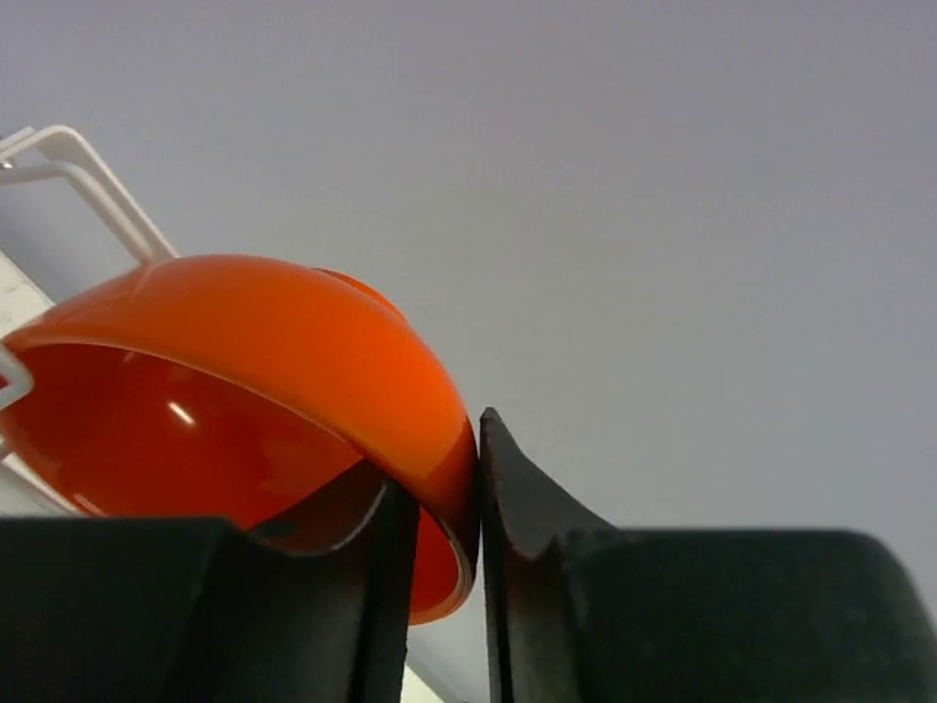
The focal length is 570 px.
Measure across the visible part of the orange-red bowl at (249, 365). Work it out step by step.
True size ≈ 8.6 cm
Opposite edges: (21, 328), (473, 480)
Size in the image = √((473 - 21)² + (480 - 328)²) = 477 px
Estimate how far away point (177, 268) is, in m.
0.108
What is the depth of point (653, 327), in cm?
28.4
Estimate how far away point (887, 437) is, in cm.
30.2
